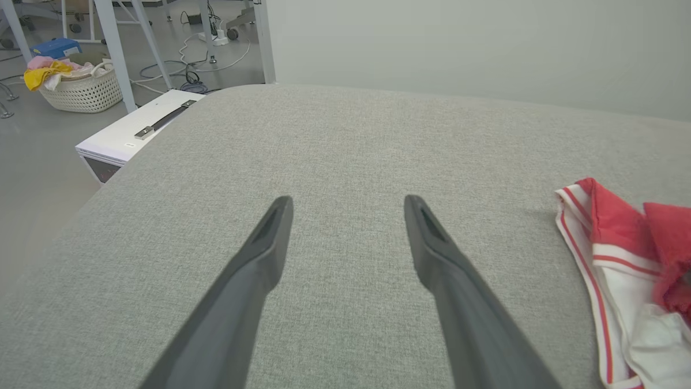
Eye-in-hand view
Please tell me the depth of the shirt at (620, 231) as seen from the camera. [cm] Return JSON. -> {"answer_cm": 21.4}
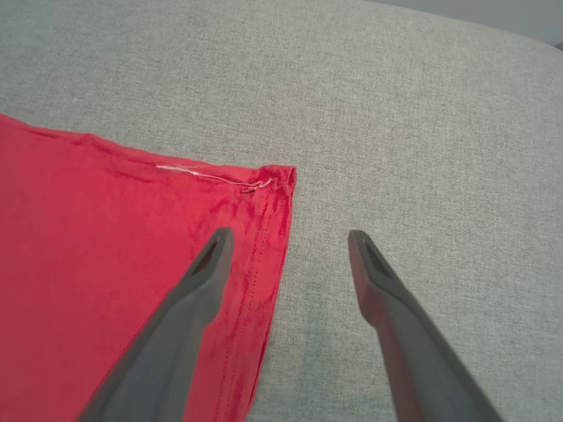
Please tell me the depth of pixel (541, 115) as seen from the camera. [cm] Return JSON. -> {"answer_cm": 23.6}
